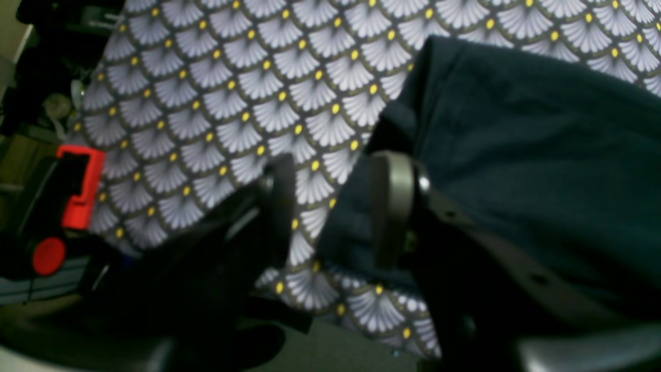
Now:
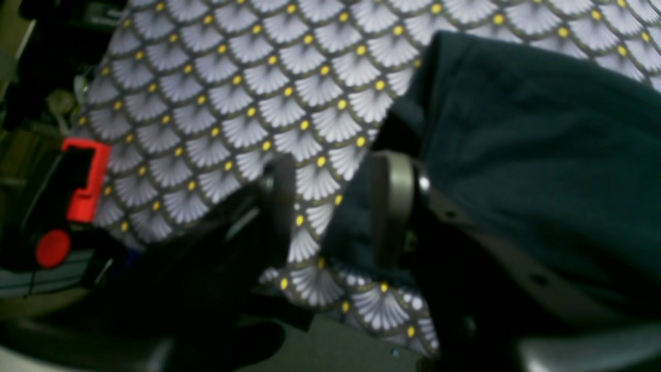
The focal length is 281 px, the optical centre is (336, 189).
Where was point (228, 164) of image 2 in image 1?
[223, 169]
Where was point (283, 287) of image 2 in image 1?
[278, 291]
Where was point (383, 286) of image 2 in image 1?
[378, 288]
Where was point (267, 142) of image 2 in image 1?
[262, 147]
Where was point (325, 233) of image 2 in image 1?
[320, 236]
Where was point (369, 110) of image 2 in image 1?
[362, 114]
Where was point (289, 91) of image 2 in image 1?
[284, 96]
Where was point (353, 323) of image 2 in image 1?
[349, 326]
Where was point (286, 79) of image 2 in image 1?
[280, 84]
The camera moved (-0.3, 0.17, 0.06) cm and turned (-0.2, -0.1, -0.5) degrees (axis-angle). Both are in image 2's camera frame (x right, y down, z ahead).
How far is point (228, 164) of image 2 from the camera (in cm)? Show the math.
In image 1: (223, 169)
Lens distortion: small
With the camera's turn undone = (223, 169) rotated by (0.2, 0.1, 0.5) degrees = (224, 167)
Disparity in x = 224 - 228 = -4 px, too small to triangulate
Depth by eye ~ 18.6 cm
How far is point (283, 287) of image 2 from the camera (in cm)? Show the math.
In image 1: (278, 291)
Lens distortion: small
With the camera's turn undone = (278, 291) rotated by (0.2, 0.1, 0.5) degrees = (278, 289)
Disparity in x = 278 - 283 = -5 px, too small to triangulate
Depth by eye ~ 16.9 cm
